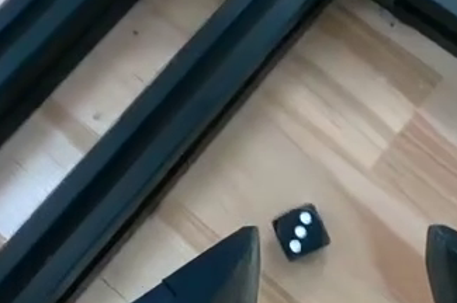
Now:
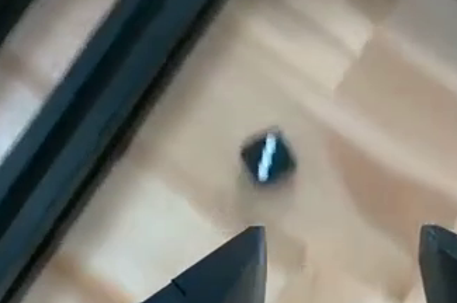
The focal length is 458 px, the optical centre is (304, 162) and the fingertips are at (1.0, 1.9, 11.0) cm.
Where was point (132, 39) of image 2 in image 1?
[185, 96]
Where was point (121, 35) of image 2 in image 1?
[174, 91]
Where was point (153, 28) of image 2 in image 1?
[206, 88]
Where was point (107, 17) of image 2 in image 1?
[159, 74]
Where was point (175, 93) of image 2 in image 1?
[213, 153]
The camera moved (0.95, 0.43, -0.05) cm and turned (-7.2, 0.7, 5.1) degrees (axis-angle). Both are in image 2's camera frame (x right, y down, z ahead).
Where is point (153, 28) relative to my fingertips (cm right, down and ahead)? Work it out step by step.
Same point in image 1: (206, 88)
Lens distortion: small
Without the rotation = (206, 88) rotated by (7.2, -0.7, -5.1) degrees = (188, 37)
Parallax in x = 188 - 153 = 35 px
Pixels from centre = 188 - 304 = -116 px
Depth = (focal length * move right - pixels from centre * move ahead) / parallax = (458 * 0.95 - (-116) * (-0.05)) / 35 = (435.1 - 5.8) / 35 = 429.3 / 35 = 12.3 cm
Right of the camera = (x - centre x) * depth / focal length = (153 - 304) * 12.3 / 458 = -4.1 cm
Down from the camera = (y - centre y) * depth / focal length = (28 - 162) * 12.3 / 458 = -3.6 cm
From the fingertips = (right, down, depth) - fingertips = (-4.1, -3.6, 12.3) - (1.0, 1.9, 11.0) = (-5.1, -5.5, 1.3) cm
Between the fingers? no
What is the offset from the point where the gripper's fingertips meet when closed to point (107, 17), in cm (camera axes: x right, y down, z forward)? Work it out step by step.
Same point in image 1: (159, 74)
Lens distortion: small
Without the rotation = (159, 74) rotated by (7.2, -0.7, -5.1) degrees = (138, 26)
Parallax in x = 138 - 107 = 31 px
Pixels from centre = 138 - 304 = -166 px
Depth = (focal length * move right - pixels from centre * move ahead) / parallax = (458 * 0.95 - (-166) * (-0.05)) / 31 = (435.1 - 8.3) / 31 = 426.8 / 31 = 13.8 cm
Right of the camera = (x - centre x) * depth / focal length = (107 - 304) * 13.8 / 458 = -5.9 cm
Down from the camera = (y - centre y) * depth / focal length = (17 - 162) * 13.8 / 458 = -4.4 cm
From the fingertips = (right, down, depth) - fingertips = (-5.9, -4.4, 13.8) - (1.0, 1.9, 11.0) = (-6.9, -6.3, 2.8) cm
Between the fingers? no
